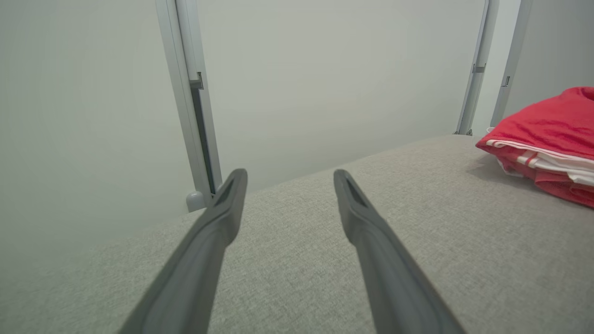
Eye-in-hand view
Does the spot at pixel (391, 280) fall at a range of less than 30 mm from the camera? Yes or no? no
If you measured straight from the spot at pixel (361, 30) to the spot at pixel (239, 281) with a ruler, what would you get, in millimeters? 665 mm
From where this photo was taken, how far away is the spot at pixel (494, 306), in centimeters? 13.4 cm
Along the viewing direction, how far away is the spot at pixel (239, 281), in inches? 6.4 in
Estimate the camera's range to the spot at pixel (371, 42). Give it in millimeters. 643 mm
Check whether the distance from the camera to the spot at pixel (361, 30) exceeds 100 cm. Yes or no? no
